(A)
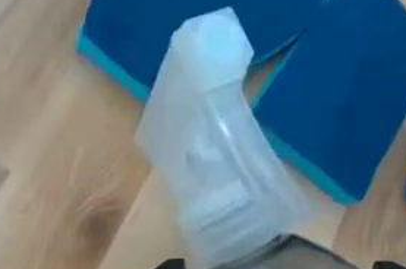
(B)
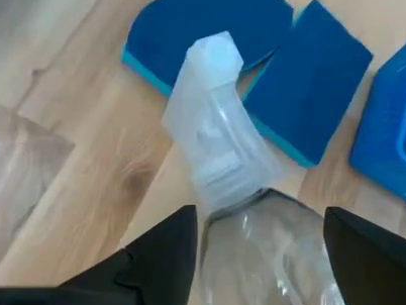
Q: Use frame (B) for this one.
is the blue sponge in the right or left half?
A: right
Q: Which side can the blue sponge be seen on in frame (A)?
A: right
